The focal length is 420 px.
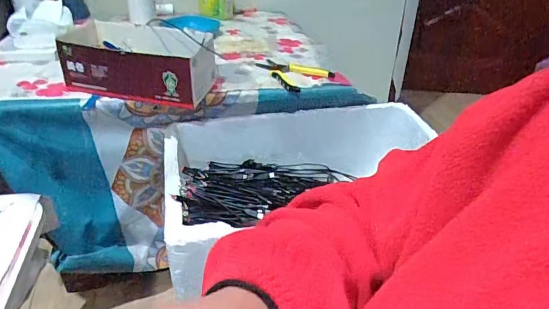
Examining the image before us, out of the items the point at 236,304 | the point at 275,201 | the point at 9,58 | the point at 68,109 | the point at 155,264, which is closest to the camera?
the point at 236,304

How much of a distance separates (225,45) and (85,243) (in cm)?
54.6

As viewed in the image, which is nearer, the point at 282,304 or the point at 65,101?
the point at 282,304

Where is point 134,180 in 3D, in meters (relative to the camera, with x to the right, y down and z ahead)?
(-0.292, 0.055, 0.887)

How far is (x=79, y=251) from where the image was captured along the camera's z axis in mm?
911

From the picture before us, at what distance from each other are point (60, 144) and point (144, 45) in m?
0.241

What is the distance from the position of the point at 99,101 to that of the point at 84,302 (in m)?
0.555

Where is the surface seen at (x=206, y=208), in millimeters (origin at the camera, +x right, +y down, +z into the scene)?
(-104, 83, 653)

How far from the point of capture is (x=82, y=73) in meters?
0.750

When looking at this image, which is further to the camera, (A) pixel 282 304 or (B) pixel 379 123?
(B) pixel 379 123

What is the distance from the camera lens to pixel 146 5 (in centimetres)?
105.9

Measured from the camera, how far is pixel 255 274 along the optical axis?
0.868 feet

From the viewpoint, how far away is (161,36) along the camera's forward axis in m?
0.805

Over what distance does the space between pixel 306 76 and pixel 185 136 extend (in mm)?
275

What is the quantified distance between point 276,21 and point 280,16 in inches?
1.73

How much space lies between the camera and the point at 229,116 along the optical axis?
2.781ft

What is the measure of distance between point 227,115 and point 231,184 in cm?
20.8

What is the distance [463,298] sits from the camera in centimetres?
20.8

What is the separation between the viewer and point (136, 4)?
1.049 meters

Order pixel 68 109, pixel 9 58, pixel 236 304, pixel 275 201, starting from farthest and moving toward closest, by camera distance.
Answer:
pixel 9 58 → pixel 68 109 → pixel 275 201 → pixel 236 304

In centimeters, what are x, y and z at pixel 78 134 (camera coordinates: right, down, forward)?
(-35.8, -3.7, 78.1)

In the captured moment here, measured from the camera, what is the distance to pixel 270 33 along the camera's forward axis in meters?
1.108

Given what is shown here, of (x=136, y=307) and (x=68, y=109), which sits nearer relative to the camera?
(x=68, y=109)
